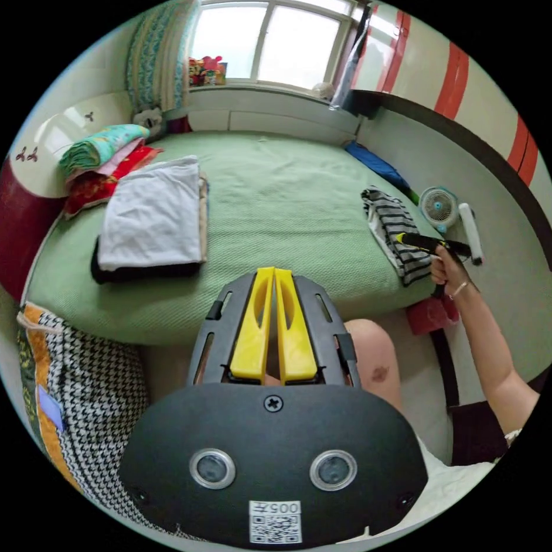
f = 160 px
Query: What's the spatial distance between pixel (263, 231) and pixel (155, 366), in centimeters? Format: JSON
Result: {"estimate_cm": 69.9}
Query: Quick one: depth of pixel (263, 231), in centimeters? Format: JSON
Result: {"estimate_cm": 39.8}
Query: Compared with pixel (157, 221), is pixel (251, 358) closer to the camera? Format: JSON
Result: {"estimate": true}
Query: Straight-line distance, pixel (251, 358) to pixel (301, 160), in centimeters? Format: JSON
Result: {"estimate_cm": 93.0}
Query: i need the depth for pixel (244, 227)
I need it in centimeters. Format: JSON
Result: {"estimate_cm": 39.6}
